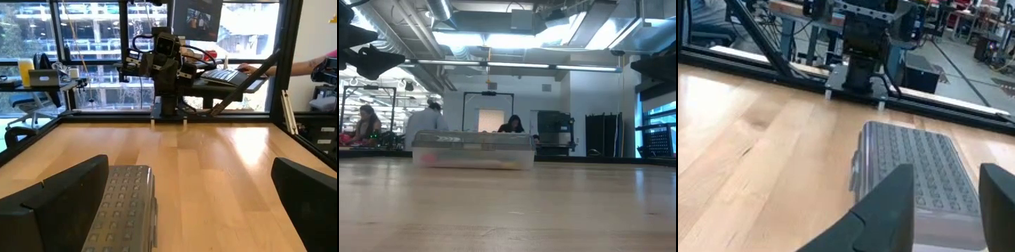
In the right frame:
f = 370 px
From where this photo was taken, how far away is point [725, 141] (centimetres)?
About 51.0 centimetres from the camera.

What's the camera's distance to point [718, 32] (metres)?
I'd say 2.429 metres.

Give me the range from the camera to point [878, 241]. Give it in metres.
Looks like 0.063 metres.

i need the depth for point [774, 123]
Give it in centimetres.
Approximately 58.7 centimetres.

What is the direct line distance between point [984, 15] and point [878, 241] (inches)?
approx 216.1 inches

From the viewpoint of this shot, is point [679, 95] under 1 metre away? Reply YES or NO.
YES

